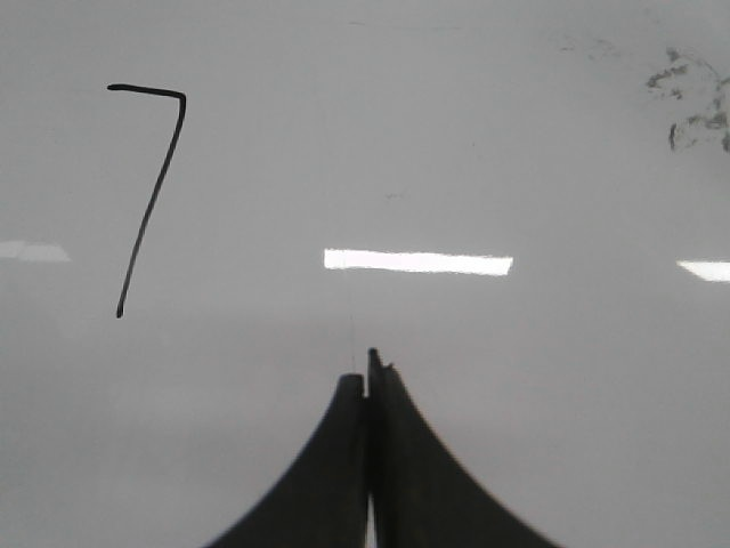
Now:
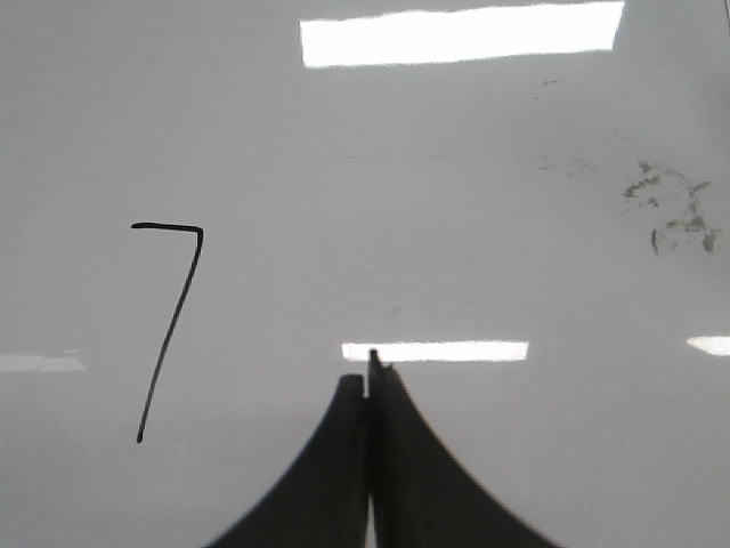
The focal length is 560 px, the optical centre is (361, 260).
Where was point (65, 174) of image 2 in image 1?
[33, 24]
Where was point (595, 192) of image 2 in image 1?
[617, 79]
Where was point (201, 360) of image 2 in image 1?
[184, 237]
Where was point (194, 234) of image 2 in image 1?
[176, 101]
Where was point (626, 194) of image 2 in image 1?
[649, 84]
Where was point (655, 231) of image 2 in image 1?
[674, 126]
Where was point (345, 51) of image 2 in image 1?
out of view
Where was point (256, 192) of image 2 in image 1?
[245, 58]
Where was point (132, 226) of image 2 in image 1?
[109, 88]
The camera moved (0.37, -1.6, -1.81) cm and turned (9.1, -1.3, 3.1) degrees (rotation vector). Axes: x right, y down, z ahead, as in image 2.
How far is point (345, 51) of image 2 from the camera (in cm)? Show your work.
In image 1: out of view, so can't triangulate
Estimated depth ≈ 37.6 cm
